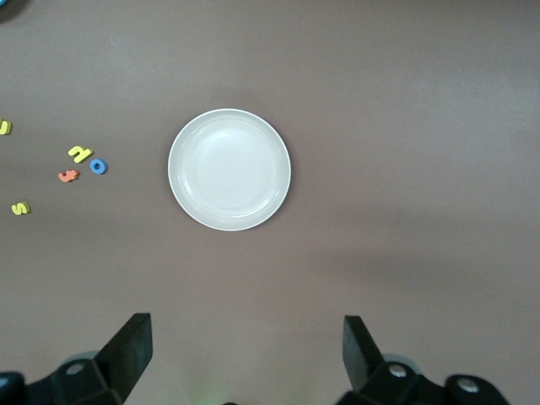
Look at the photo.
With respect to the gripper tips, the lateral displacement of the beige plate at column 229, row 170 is 5.8 cm left.
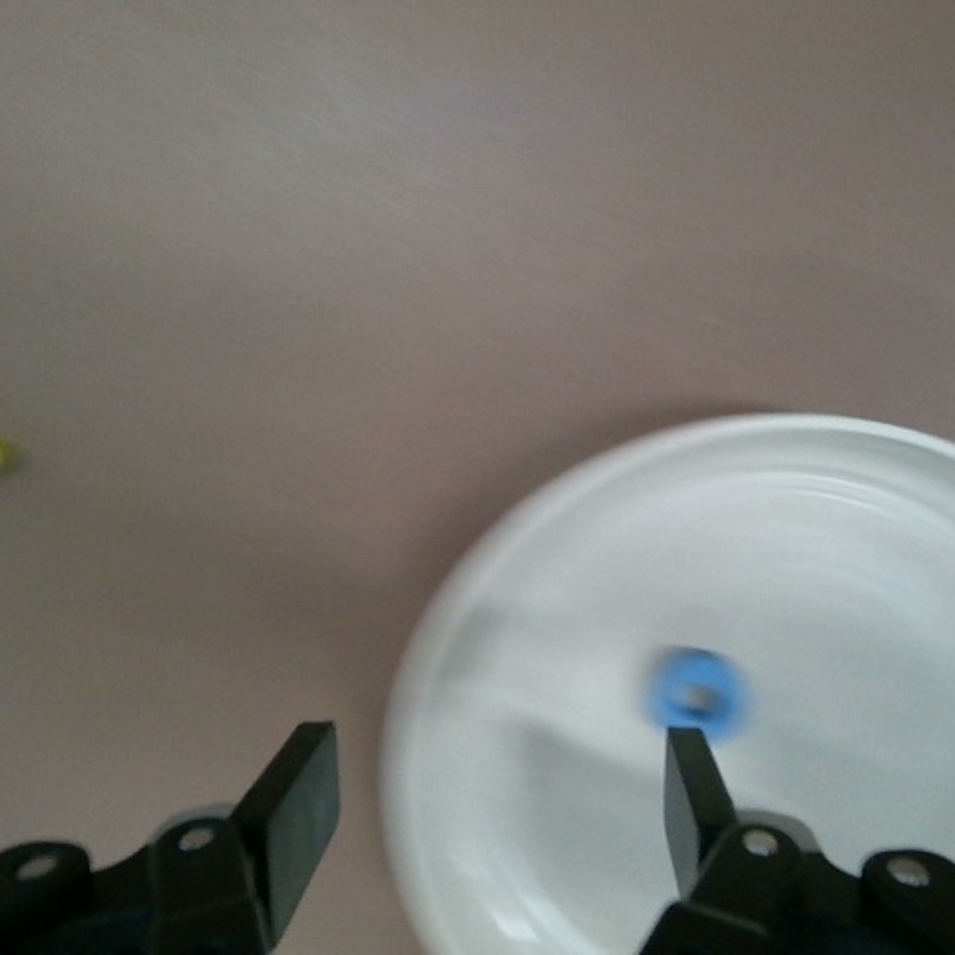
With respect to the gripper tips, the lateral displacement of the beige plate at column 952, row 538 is 11.3 cm right.
